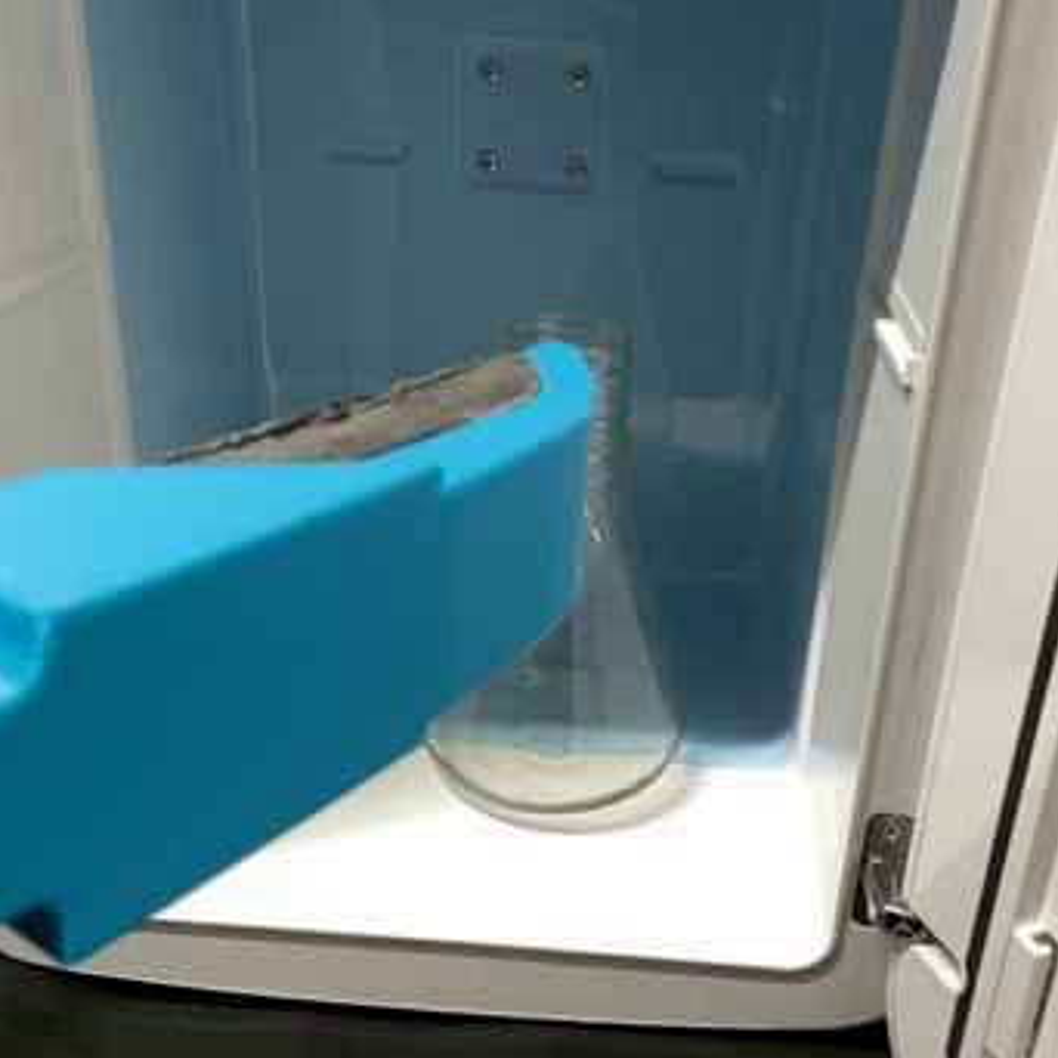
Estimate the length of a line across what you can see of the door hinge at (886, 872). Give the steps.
Actual span ≈ 2.7 cm
Edges: (886, 815), (886, 932)
Span in pixels = 932 - 815 = 117 px
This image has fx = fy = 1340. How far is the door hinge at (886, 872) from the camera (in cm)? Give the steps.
Depth = focal length × actual span / span in pixels = 1340 × 2.7 / 117 = 30.9 cm
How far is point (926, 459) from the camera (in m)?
0.286
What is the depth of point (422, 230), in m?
0.469
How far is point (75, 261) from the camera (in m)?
0.345
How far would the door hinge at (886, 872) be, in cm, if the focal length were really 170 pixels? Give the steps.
Depth = focal length × actual span / span in pixels = 170 × 2.7 / 117 = 3.9 cm
